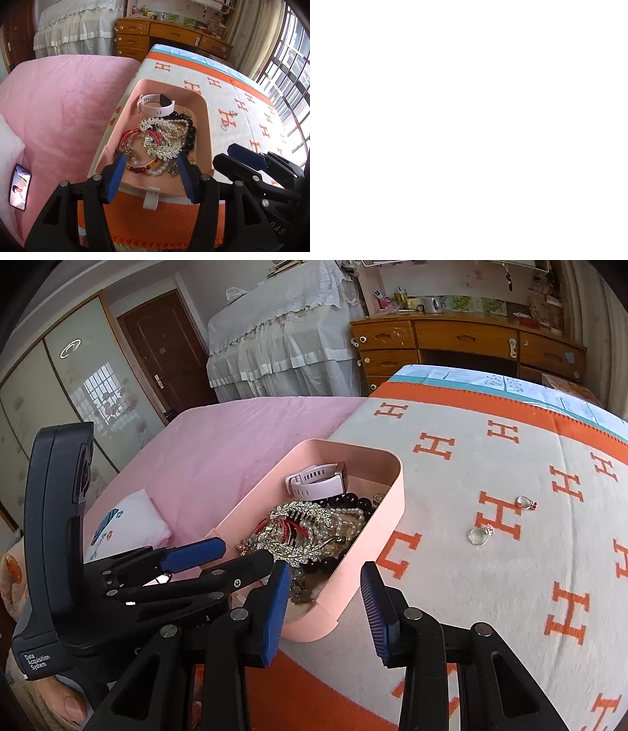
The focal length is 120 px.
* **the pink tray at (205, 108) range from camera (centimeters):** 19.0
* **extra depth of the pink quilt at (57, 100) over the spot at (62, 154) (centimeters):** 10.8
* **the spot at (125, 56) z-depth (centimeters):** 118.1
* **the pink quilt at (57, 100) / the rhinestone leaf brooch at (162, 139) distance (centimeters):** 45.9
* **depth to the rhinestone leaf brooch at (162, 139) (centimeters):** 18.1
* **measured depth of the wooden dresser at (170, 39) (centimeters):** 94.4
